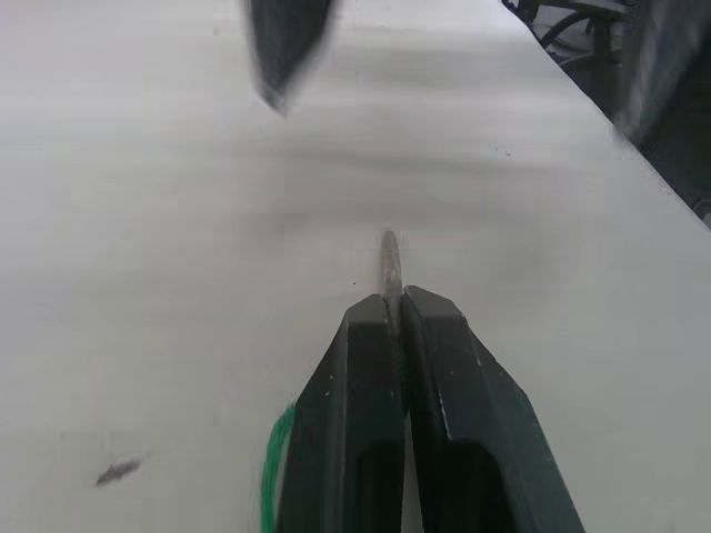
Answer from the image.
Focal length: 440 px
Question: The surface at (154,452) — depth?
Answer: Looks like 8.5 cm.

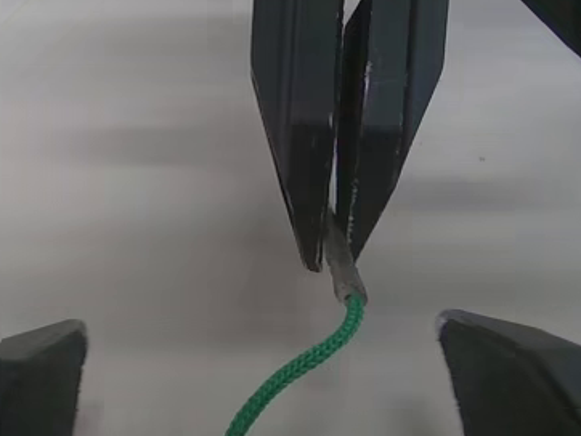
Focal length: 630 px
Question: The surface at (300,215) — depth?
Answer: Looks like 11.0 cm.

